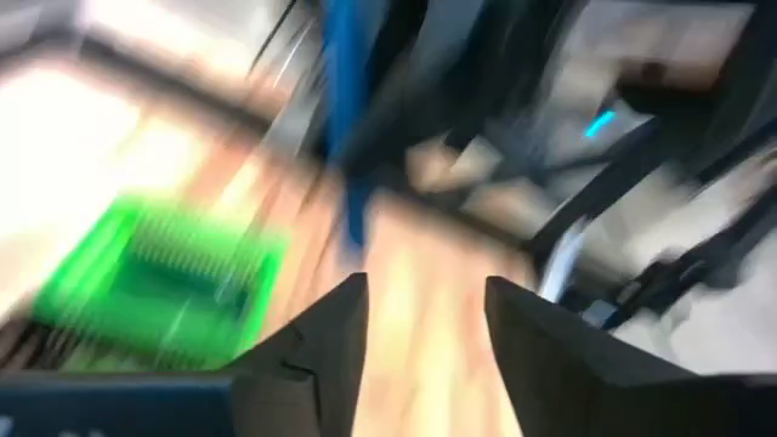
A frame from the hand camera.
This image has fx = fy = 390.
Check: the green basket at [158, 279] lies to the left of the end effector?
Yes

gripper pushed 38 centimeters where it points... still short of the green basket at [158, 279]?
No

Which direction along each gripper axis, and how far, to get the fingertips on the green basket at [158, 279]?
Left by 23.9 centimeters, down by 12.7 centimeters, forward by 24.1 centimeters

